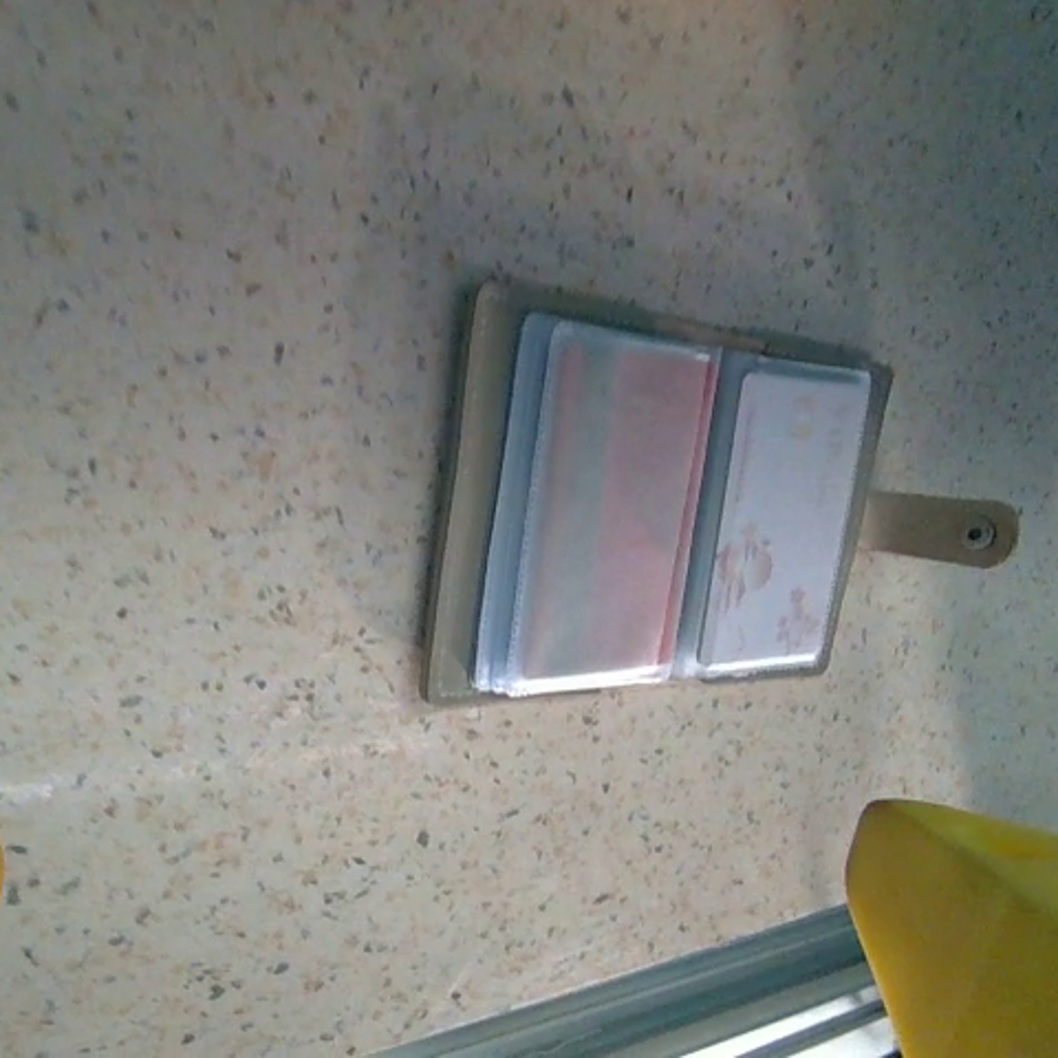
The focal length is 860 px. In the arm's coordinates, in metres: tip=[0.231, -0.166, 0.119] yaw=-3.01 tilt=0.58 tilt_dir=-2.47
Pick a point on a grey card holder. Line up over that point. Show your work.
Grey card holder: at (459, 497)
Where the gripper would land: (177, 603)
Gap right in the image: about 0.066 m
Gap up in the image: about 0.019 m
Image right, in the arm's axes = (cos(yaw), sin(yaw)) = (cos(-3.01), sin(-3.01)) = (-0.991, -0.131)
Image up, in the arm's axes = (-sin(yaw), cos(yaw)) = (0.131, -0.991)
Move = gap right * image right + gap up * image up = 0.066 * (-0.991, -0.131) + 0.019 * (0.131, -0.991) = (-0.063, -0.027) m
New position = tip + move = (0.231, -0.166) + (-0.063, -0.027) = (0.168, -0.193) m
Length of the move = sqrt((-0.063)^2 + (-0.027)^2) = 0.069 m
Lined up before the move (within 0.02 m)? 0.069 >= 0.02, so no
